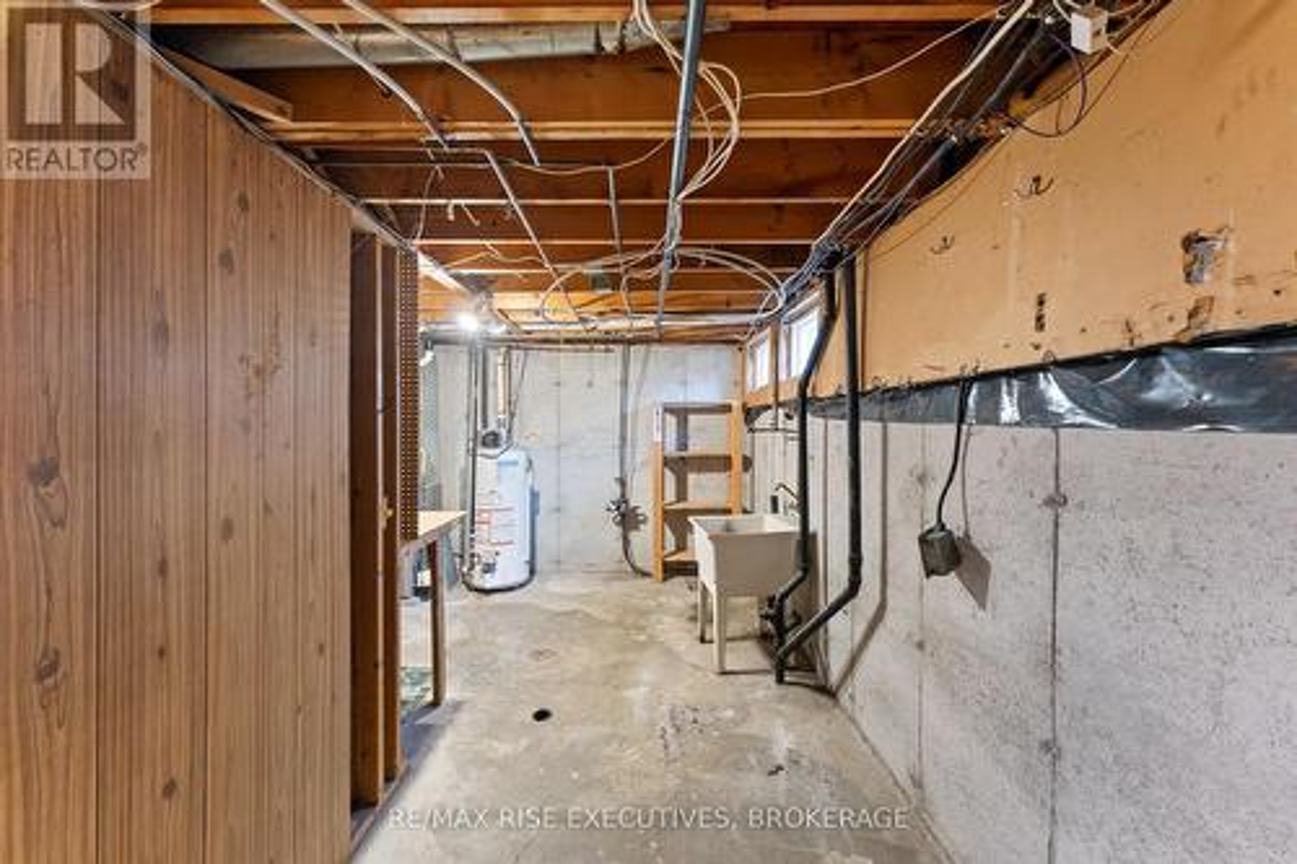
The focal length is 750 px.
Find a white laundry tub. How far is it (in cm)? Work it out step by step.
Location: (740, 564)
Opposite edges: (701, 639), (766, 515)
Size in pixels = sqrt((766 - 701)^2 + (639 - 515)^2) = 140 px
True size ≈ 75.6 cm
Distance from the camera = focal length * true size / size in pixels = 750 * 75.6 / 140 = 405.0 cm
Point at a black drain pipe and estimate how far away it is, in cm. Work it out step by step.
Location: (849, 478)
Opposite edges: (782, 675), (854, 260)
Size in pixels = sqrt((854 - 782)^2 + (675 - 260)^2) = 421 px
True size ≈ 189.5 cm
Distance from the camera = focal length * true size / size in pixels = 750 * 189.5 / 421 = 337.6 cm
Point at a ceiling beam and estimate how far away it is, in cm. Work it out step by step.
Location: (642, 84)
Opposite edges: (252, 84), (963, 58)
Size in pixels = sqrt((963 - 252)^2 + (84 - 58)^2) = 711 px
True size ≈ 201.3 cm
Distance from the camera = focal length * true size / size in pixels = 750 * 201.3 / 711 = 212.3 cm
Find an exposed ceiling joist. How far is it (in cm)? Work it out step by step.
Location: (579, 128)
Opposite edges: (268, 128), (911, 123)
Size in pixels = sqrt((911 - 268)^2 + (128 - 123)^2) = 643 px
True size ≈ 185.7 cm
Distance from the camera = focal length * true size / size in pixels = 750 * 185.7 / 643 = 216.6 cm
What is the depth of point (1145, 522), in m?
1.73
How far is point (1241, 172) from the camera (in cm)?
152.2
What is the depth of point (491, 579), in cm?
572.2
